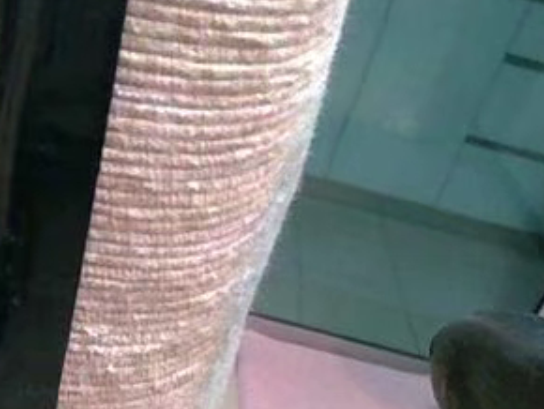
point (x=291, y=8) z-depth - 3.0 inches.
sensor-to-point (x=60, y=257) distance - 3.0 inches.
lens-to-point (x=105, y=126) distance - 2.8 inches.
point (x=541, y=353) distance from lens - 3.4 inches.
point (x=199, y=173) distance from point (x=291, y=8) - 0.8 inches.
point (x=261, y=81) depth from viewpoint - 3.1 inches.
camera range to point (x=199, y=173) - 3.2 inches.
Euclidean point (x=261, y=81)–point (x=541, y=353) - 1.7 inches.
